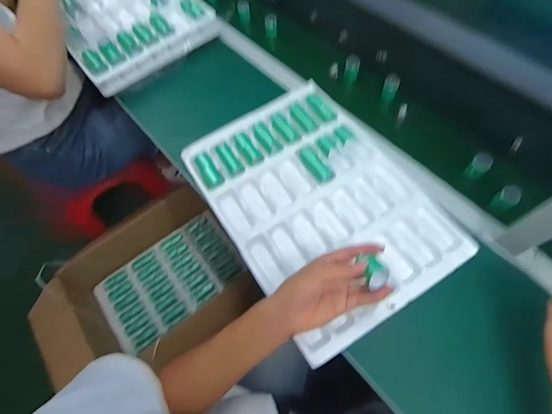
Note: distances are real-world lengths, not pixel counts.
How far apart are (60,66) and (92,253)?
1.866 feet

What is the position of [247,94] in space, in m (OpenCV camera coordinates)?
(-0.072, -0.286, 0.803)

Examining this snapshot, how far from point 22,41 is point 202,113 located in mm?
346

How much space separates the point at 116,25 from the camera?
0.743 m

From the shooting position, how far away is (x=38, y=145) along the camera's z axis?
78.1 centimetres

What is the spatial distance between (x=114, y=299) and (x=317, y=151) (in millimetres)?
852

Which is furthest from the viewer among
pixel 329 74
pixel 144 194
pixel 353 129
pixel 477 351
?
pixel 144 194

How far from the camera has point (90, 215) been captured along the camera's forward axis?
1.088 metres

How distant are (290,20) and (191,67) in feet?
0.934

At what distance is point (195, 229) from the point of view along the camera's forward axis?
112.8 centimetres

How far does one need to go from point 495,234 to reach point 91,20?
97.5cm

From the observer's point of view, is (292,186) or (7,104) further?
(7,104)

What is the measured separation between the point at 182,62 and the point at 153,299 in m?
0.727

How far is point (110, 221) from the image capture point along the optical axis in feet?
3.805

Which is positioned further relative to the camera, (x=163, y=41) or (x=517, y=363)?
(x=163, y=41)

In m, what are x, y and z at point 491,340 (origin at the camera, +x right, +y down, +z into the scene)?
(0.328, 0.204, 0.484)

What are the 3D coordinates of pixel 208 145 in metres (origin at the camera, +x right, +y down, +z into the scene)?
(-0.136, -0.124, 0.637)

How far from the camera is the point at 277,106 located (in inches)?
26.05

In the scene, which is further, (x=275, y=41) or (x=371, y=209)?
(x=275, y=41)

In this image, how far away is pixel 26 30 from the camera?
569 millimetres

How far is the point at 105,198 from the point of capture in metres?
1.094

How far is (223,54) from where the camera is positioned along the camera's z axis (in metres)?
0.773

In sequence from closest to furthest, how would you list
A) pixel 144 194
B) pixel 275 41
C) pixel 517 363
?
pixel 517 363 → pixel 275 41 → pixel 144 194
